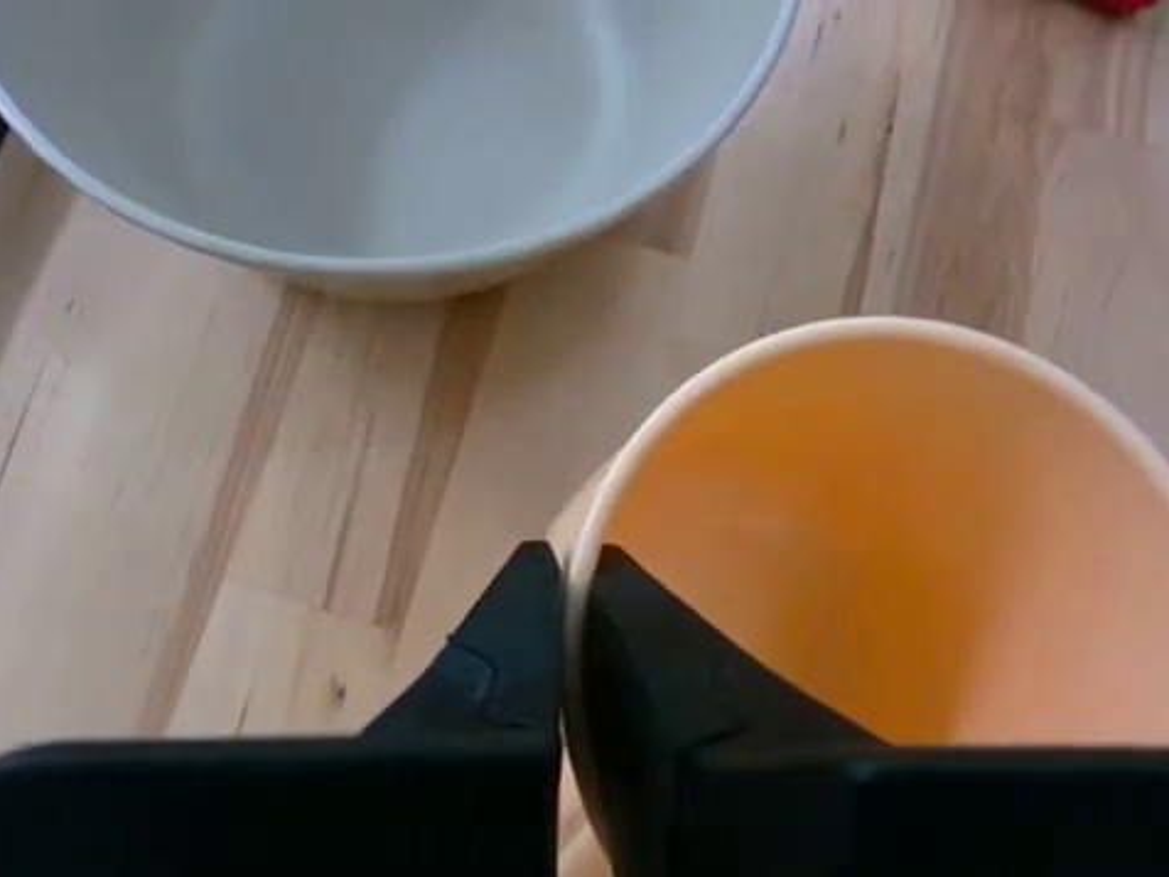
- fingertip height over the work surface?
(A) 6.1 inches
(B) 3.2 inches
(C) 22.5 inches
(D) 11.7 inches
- B
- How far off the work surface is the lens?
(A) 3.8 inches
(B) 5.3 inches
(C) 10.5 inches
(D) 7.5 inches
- D
